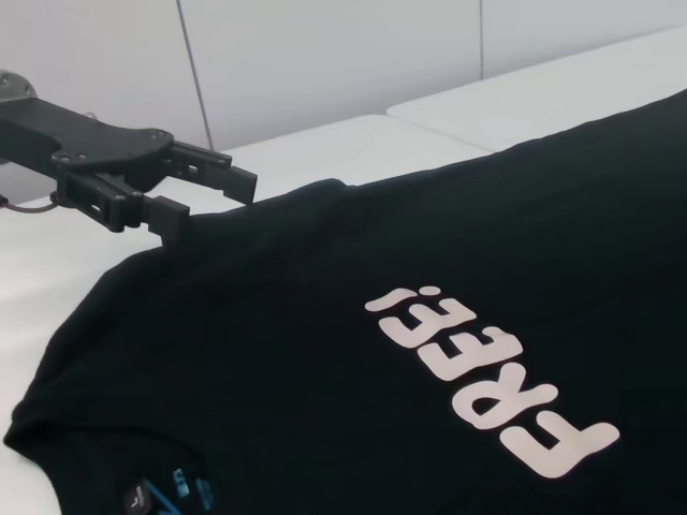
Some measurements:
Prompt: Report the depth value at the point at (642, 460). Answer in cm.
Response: 27.6 cm or so.

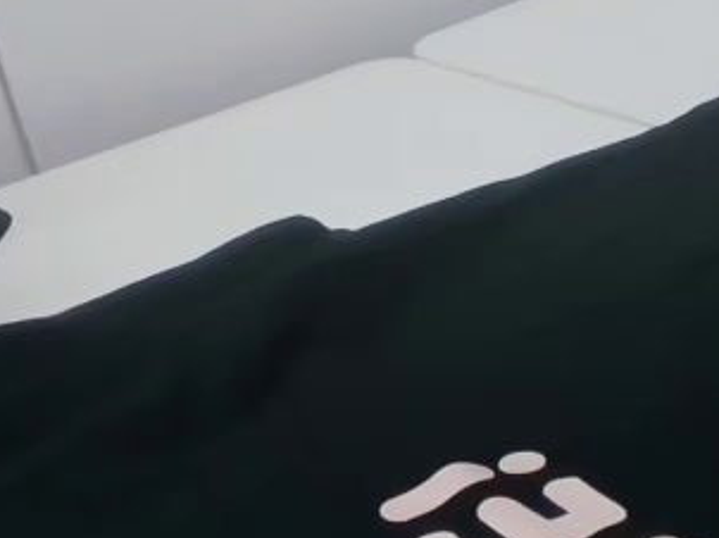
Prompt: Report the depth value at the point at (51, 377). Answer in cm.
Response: 51.7 cm or so.

